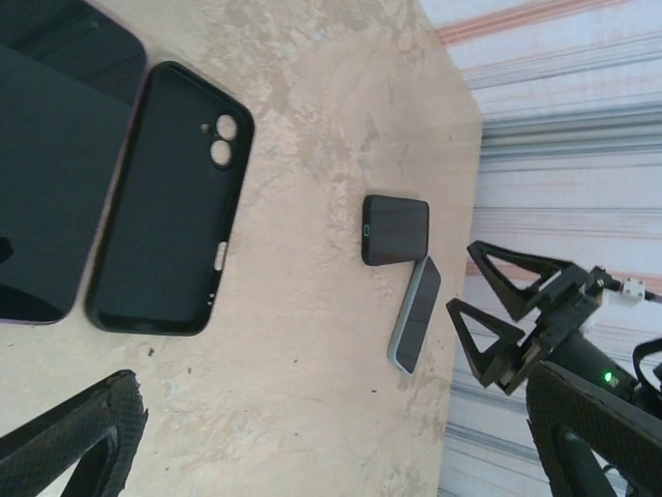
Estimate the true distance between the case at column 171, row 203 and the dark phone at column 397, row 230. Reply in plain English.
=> Roughly 11.2 inches in a straight line.
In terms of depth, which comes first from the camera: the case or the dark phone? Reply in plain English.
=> Pretty sure it's the case.
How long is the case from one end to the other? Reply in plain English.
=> close to 6.0 inches
